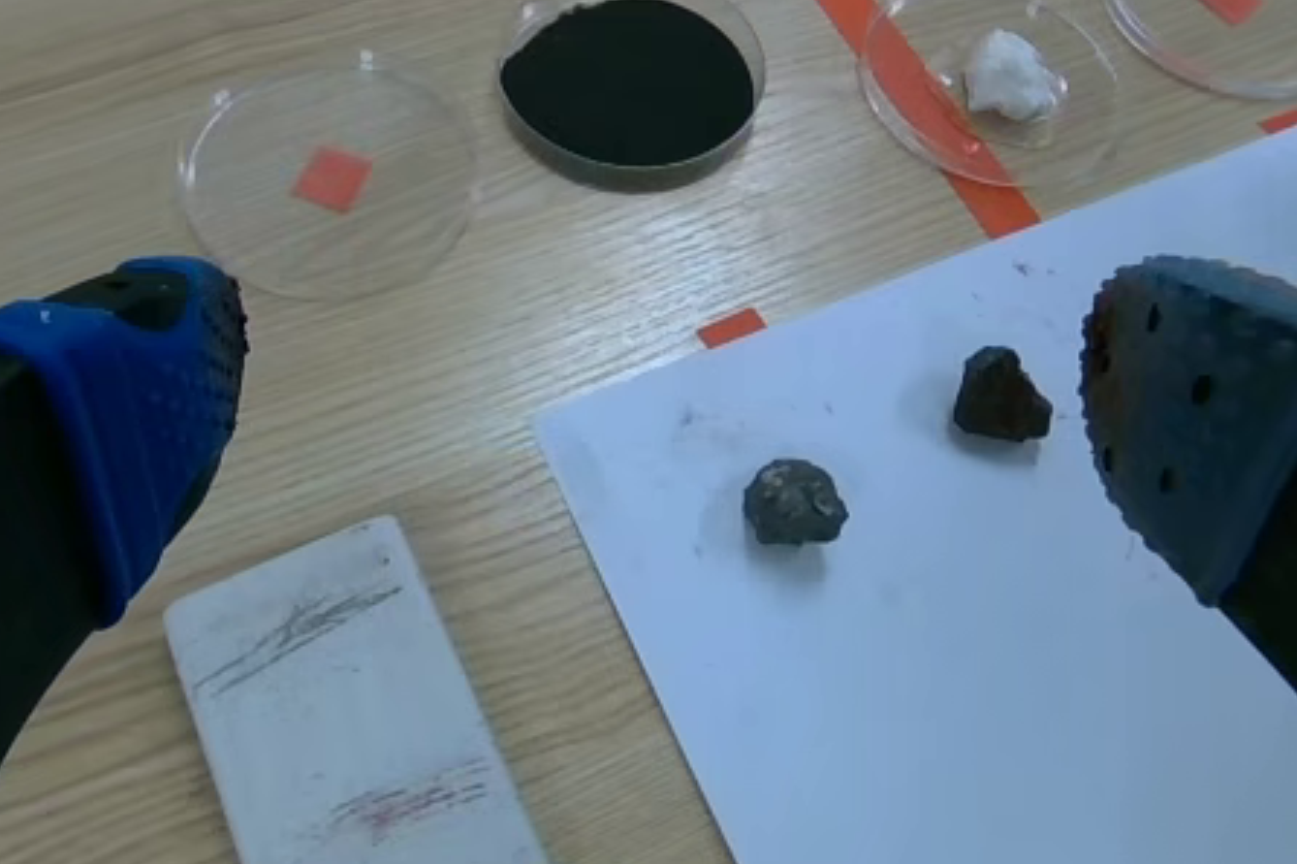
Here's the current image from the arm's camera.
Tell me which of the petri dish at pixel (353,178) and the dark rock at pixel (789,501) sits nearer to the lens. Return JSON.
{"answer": "dark rock"}
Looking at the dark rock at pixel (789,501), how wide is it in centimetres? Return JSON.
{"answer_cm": 2.5}
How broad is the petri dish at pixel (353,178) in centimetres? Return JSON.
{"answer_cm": 9.0}
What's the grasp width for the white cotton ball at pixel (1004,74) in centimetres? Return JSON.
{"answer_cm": 3.1}
